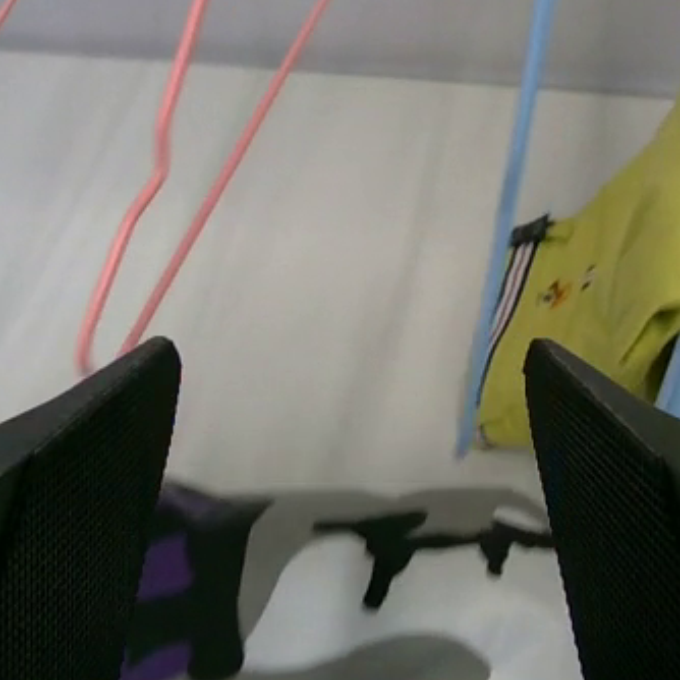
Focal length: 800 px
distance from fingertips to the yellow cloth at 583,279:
40 cm.
